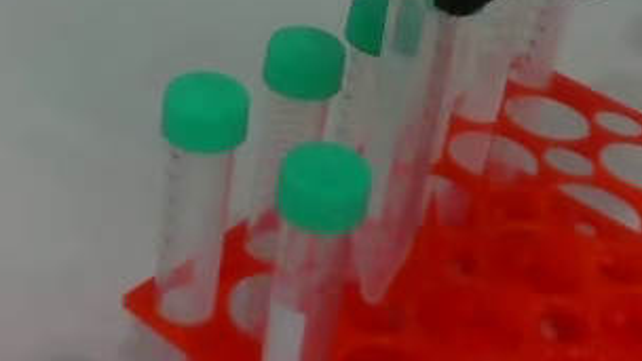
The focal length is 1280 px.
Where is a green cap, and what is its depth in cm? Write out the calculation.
Location: (326, 178)
Opposite edges: (279, 188), (370, 188)
Size in pixels = 370 - 279 = 91 px
True size ≈ 2.0 cm
Distance = focal length × true size / size in pixels = 1280 × 2.0 / 91 = 28.1 cm
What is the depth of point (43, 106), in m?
0.504
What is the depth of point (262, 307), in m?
0.352
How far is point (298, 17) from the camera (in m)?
0.597
